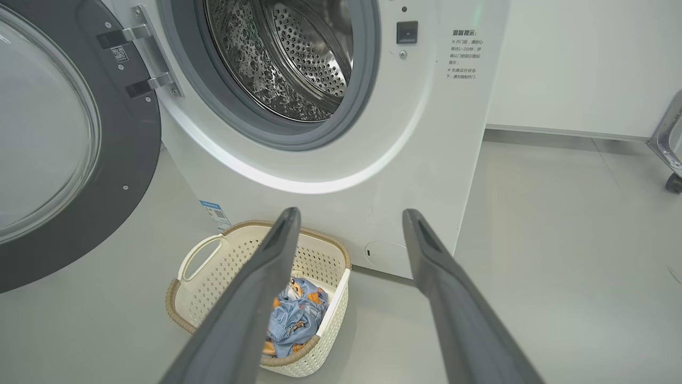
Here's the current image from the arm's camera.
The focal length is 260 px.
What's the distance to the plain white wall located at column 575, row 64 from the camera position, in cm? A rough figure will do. 67 cm or so.
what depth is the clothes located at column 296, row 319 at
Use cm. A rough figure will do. 41 cm from the camera.
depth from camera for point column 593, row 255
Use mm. 529 mm or so.
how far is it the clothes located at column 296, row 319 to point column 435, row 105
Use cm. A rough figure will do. About 36 cm apart.
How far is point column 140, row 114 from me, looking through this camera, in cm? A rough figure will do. 32 cm from the camera.
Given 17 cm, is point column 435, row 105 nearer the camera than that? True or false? False.
